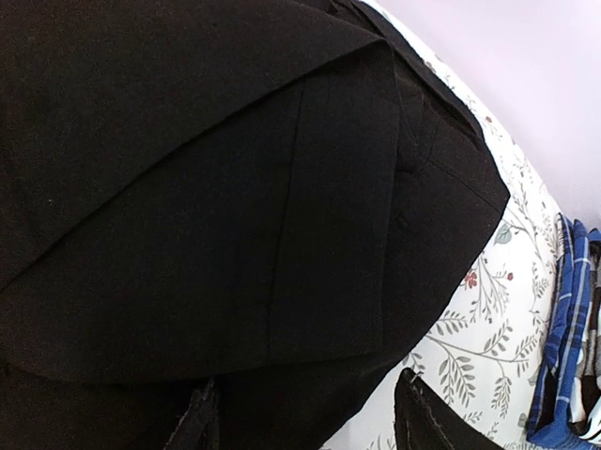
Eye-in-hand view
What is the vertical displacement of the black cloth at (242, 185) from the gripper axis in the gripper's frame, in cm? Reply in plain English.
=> It's 5.5 cm up.
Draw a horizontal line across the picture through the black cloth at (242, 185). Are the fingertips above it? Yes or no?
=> No.
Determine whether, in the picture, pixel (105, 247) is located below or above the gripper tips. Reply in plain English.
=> In the picture, pixel (105, 247) is above the gripper tips.
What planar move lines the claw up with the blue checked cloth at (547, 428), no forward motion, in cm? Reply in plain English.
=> It needs 17.3 cm to the right and 10.8 cm down.
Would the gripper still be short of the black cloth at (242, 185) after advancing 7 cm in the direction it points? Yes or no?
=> no
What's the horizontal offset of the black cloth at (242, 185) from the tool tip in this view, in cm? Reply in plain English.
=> Roughly 2.0 cm to the left.
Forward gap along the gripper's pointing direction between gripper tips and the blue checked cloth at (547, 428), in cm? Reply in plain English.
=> Around 0.8 cm to go.
